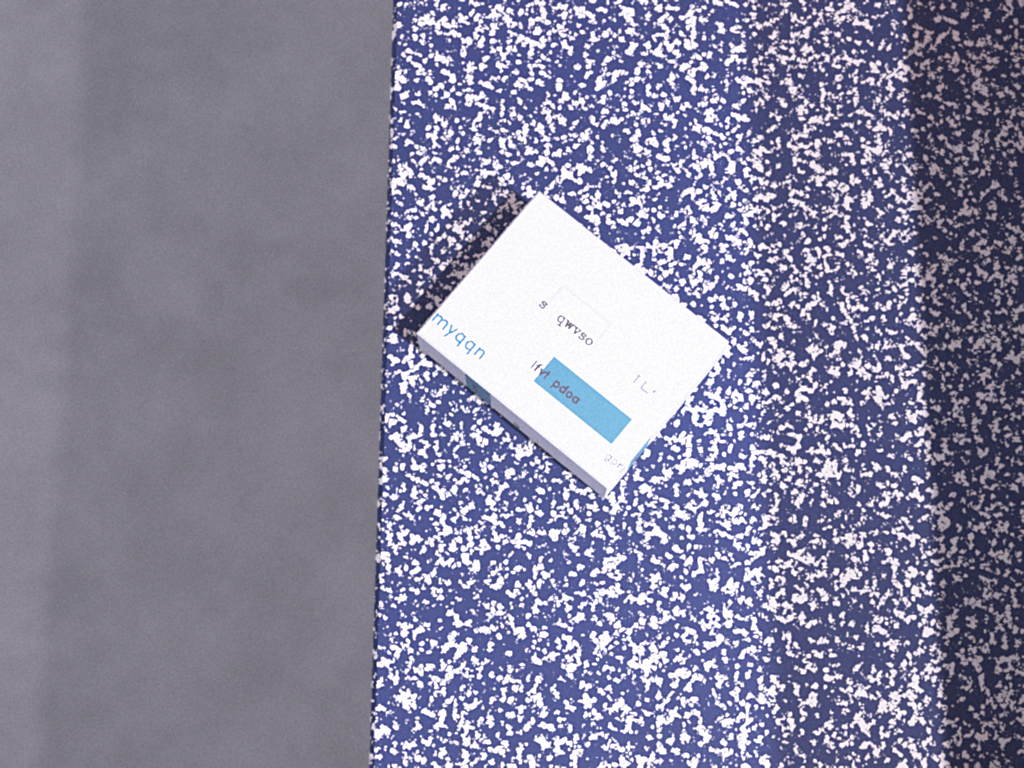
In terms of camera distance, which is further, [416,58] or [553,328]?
[416,58]

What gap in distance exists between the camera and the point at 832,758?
0.68m

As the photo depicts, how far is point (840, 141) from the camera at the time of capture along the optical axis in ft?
2.37

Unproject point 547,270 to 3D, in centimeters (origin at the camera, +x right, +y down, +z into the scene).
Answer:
(1.3, -4.1, 68.4)

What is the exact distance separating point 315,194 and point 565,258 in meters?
0.76

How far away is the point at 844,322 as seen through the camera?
2.318ft

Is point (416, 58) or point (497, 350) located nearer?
point (497, 350)

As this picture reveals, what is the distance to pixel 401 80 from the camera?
72.6cm

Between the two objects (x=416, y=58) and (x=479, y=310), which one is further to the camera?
(x=416, y=58)

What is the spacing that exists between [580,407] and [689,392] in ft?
0.14

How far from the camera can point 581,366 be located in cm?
67.7

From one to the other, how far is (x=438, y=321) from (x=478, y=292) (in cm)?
1.8

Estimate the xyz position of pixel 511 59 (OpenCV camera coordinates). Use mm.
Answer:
(0, -124, 728)

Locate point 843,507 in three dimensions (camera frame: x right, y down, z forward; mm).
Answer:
(121, 45, 693)

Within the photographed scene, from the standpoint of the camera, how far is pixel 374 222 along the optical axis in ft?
4.65

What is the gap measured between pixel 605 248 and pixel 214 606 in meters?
0.75

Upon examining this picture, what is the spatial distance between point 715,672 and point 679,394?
10.1cm

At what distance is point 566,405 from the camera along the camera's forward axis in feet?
2.21

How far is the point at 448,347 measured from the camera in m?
0.68

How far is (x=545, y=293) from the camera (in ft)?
2.24

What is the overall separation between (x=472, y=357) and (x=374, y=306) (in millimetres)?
735
